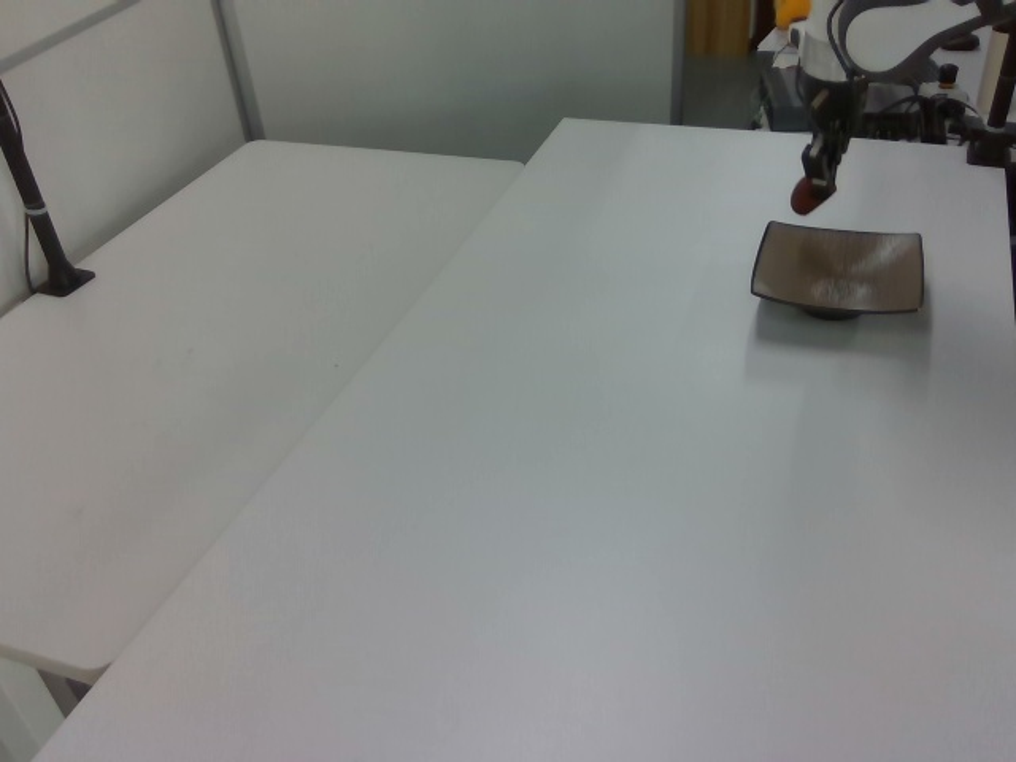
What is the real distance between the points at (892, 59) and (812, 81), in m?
0.190
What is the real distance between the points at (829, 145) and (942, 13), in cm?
28.3
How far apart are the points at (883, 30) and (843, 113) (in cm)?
20.5
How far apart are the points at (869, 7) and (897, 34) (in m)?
0.042
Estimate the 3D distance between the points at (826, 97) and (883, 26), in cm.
19.5
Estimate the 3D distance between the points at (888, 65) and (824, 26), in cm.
14.2
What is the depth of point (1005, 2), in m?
0.926
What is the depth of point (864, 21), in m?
1.004
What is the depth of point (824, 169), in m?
1.244
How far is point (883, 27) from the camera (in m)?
0.994
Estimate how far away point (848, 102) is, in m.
1.185
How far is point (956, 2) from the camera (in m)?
0.948
